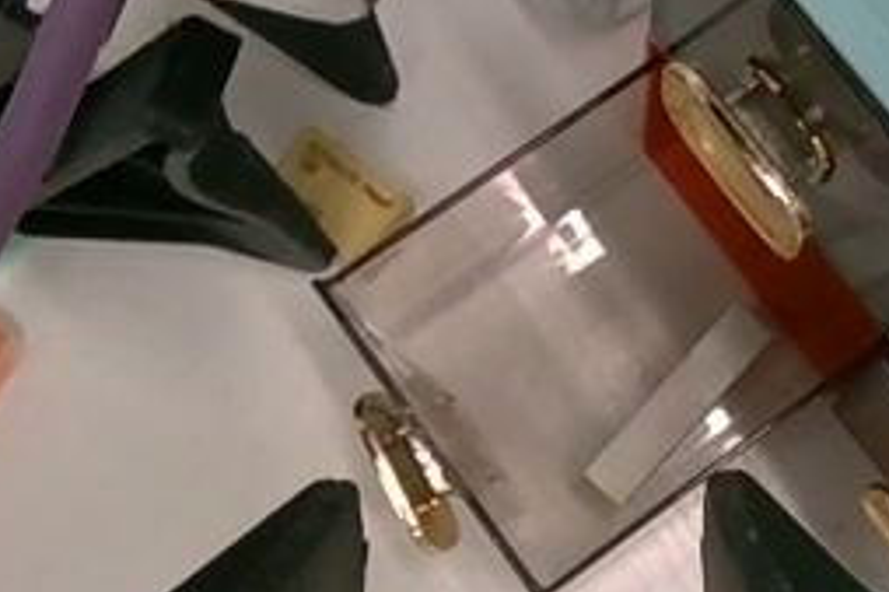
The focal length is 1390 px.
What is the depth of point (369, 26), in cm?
33.1
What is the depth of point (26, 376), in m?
0.35
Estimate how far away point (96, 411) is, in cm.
34.5
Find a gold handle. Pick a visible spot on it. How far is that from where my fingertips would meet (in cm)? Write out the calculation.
Where the fingertips would meet: at (532, 511), depth: about 14.9 cm
Gold handle: at (407, 464), depth: about 30.2 cm
Ahead = object depth - fingertip depth = 30.2 - 14.9 = 15.3 cm
Right of the fingertips: about -3.3 cm
Down from the fingertips: about 0.9 cm
Total distance = sqrt(ahead^2 + right^2 + down^2) = sqrt(15.3^2 + (-3.3)^2 + 0.9^2) = 15.7 cm
